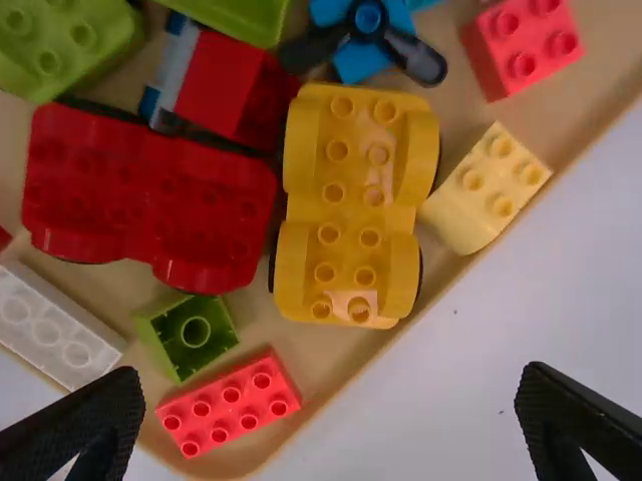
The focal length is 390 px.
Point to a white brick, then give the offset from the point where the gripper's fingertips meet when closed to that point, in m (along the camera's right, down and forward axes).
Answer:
(55, 325), offset (-0.123, 0.002, 0.078)

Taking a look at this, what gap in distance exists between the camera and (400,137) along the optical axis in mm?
147

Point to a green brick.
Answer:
[188,336]

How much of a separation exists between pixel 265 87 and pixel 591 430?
13.6cm

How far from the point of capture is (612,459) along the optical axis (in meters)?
0.065

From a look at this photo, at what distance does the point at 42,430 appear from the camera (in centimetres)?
6.4

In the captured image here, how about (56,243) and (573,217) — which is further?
(573,217)

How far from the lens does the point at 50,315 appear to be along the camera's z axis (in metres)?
0.172

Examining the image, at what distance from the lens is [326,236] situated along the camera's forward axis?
155 millimetres

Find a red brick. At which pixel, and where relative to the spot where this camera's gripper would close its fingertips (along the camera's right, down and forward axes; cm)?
(229, 404), offset (-4.8, 4.1, 8.8)

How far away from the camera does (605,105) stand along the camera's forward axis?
16.6 cm

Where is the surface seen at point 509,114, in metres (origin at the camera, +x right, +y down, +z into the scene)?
(0.077, -0.056, 0.167)

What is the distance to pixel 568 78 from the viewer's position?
0.537 ft

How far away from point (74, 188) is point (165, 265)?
4.4 centimetres

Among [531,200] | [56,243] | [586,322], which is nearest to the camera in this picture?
[56,243]

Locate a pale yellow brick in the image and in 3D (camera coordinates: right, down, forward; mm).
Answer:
(491, 191), at (63, -21, 153)

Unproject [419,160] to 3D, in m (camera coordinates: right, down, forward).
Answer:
(0.032, -0.030, 0.140)

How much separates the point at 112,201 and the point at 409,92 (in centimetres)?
12.7

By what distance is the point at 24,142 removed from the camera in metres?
0.170

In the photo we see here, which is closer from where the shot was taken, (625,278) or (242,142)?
(242,142)

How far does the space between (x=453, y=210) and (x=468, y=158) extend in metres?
0.021
